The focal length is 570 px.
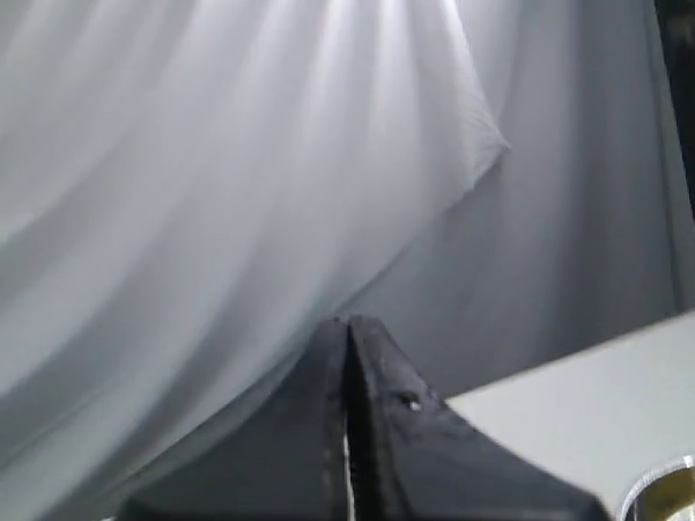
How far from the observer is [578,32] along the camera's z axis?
1.370 metres

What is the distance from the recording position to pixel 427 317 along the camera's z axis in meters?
1.409

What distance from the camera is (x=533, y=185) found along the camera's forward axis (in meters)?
1.424

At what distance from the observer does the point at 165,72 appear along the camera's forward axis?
108.6 cm

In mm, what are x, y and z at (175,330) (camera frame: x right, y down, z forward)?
(-373, 151, 1242)

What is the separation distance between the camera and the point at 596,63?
1385 mm

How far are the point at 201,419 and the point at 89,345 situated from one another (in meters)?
0.294

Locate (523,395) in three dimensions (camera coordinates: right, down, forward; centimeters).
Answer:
(24.1, 18.4, 79.8)

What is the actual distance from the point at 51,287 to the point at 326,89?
70.9 cm

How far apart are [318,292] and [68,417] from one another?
58.5 cm

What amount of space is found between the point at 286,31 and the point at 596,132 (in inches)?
31.95

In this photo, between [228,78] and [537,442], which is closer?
[537,442]

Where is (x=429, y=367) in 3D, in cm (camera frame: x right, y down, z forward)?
(20.3, 26.4, 143.1)

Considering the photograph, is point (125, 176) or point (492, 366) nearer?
point (125, 176)

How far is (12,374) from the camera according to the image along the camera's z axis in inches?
46.20

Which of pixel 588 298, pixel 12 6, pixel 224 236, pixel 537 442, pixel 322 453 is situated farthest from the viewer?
pixel 588 298

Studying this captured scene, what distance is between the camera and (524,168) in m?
1.410

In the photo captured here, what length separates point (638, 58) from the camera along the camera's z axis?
134.7cm

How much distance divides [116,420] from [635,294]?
132.7 centimetres

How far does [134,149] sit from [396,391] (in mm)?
1179

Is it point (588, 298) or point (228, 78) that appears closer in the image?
point (228, 78)

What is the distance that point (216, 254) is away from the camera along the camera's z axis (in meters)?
1.240

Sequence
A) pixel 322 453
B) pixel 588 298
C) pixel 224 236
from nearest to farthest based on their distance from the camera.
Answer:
pixel 322 453 < pixel 224 236 < pixel 588 298
